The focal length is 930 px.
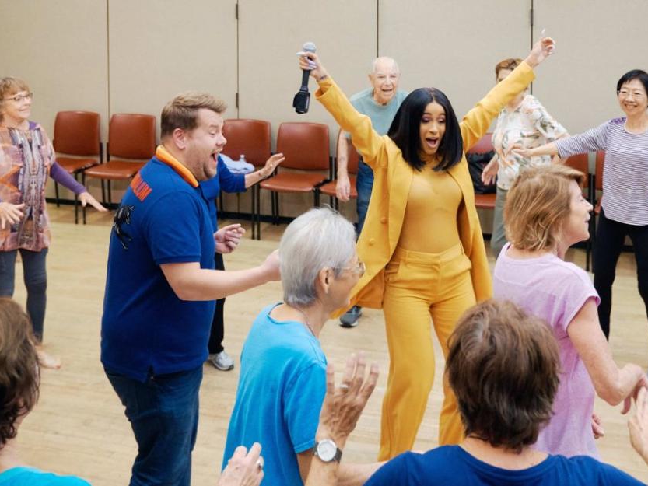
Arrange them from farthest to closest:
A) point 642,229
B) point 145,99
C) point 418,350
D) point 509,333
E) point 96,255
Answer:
point 145,99 → point 96,255 → point 642,229 → point 418,350 → point 509,333

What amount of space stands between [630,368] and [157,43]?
697cm

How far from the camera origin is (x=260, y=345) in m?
2.20

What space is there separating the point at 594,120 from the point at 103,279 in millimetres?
4010

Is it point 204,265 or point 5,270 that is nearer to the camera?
point 204,265

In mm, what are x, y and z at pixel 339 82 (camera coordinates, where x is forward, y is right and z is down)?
(7995, 134, -1381)

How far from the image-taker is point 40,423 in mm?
4354

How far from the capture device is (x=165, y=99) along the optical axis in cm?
864

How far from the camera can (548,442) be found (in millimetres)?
2591

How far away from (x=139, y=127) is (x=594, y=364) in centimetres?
666

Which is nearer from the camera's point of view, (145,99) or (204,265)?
(204,265)

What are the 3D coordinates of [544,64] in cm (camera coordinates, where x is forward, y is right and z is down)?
(743, 177, -144)

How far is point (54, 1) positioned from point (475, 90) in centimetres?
415

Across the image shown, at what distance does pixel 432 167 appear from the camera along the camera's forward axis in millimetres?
3703

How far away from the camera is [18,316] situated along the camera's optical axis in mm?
1769

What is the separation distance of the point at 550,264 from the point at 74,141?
22.6ft

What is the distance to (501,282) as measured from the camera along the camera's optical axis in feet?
8.86

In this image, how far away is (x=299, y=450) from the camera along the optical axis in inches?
80.5

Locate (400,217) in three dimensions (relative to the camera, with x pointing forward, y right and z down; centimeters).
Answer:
(366, 30, -10)

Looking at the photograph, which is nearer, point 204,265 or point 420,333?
point 204,265

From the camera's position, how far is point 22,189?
4.84 meters

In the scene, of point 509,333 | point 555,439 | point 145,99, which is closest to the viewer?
point 509,333

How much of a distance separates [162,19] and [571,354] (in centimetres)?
674
